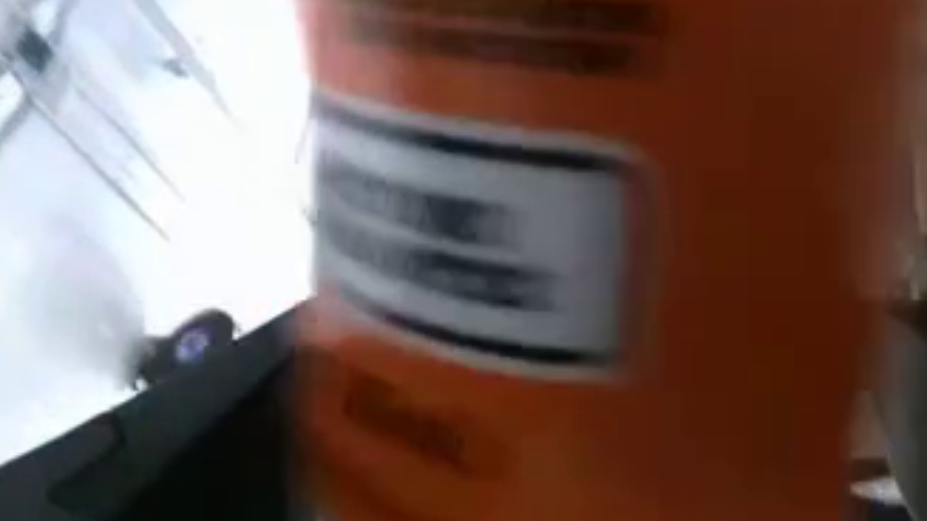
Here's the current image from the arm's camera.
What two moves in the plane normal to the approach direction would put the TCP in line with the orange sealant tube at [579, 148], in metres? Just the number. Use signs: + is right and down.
-0.006, -0.034
